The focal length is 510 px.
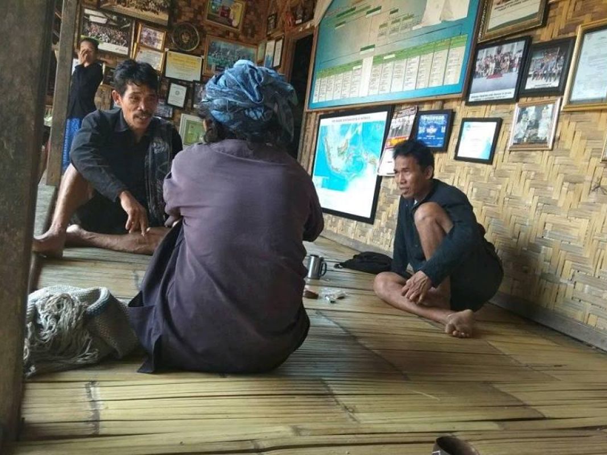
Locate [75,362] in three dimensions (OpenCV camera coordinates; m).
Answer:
(-0.63, 0.37, 1.41)

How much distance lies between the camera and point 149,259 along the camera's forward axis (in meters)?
2.85

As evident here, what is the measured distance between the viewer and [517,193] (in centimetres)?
297

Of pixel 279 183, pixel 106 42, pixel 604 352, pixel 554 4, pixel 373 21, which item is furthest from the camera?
pixel 106 42

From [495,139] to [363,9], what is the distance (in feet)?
7.51

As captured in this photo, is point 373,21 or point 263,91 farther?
point 373,21

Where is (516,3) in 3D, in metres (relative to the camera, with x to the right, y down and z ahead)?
(1.30, -1.37, 3.09)

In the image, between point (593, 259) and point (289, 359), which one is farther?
point (593, 259)

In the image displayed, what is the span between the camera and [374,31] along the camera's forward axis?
15.0ft

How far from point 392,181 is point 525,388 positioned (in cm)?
255

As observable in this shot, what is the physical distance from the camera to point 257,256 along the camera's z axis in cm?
144

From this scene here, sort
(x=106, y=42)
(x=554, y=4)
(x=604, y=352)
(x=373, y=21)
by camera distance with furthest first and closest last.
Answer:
(x=106, y=42) > (x=373, y=21) > (x=554, y=4) > (x=604, y=352)

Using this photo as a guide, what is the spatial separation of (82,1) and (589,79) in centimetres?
603

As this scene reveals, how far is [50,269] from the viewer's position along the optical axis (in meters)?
2.26

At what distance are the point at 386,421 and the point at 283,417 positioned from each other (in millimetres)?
280

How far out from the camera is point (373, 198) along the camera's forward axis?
170 inches

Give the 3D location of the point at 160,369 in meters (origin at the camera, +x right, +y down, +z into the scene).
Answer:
(-0.42, 0.42, 1.48)

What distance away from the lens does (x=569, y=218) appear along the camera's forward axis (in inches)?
105

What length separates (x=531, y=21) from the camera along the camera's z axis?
9.72ft

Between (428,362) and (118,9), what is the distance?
6.36 m

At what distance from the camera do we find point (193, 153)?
5.01ft

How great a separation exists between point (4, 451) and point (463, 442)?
0.94m
